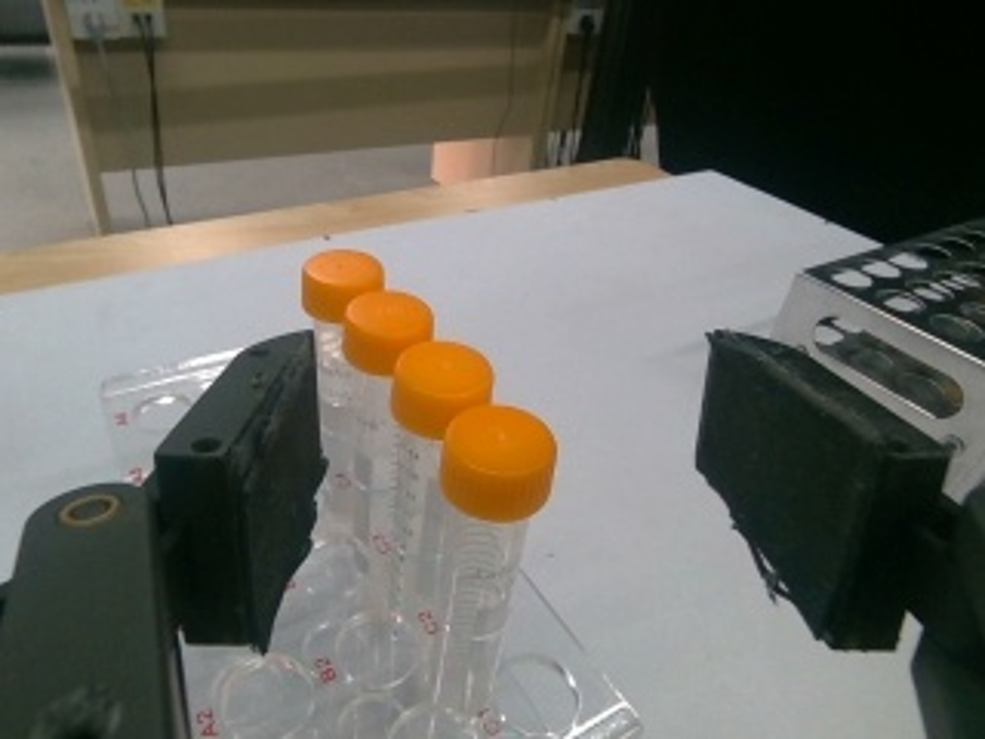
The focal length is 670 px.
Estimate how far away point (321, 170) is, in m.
2.414
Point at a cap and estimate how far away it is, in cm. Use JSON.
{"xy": [500, 444], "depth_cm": 12.0}
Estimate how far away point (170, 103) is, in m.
1.403
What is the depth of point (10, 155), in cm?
239.9
